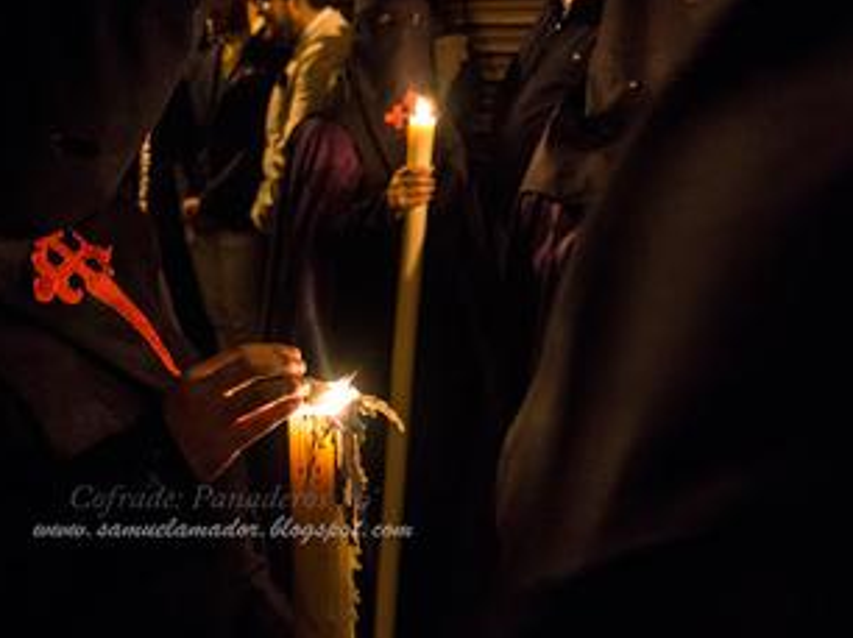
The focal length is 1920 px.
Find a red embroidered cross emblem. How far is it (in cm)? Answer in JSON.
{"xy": [90, 279], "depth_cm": 194.3}
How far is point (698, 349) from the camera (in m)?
1.335
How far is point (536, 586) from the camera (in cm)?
138.0
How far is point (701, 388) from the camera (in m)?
1.339
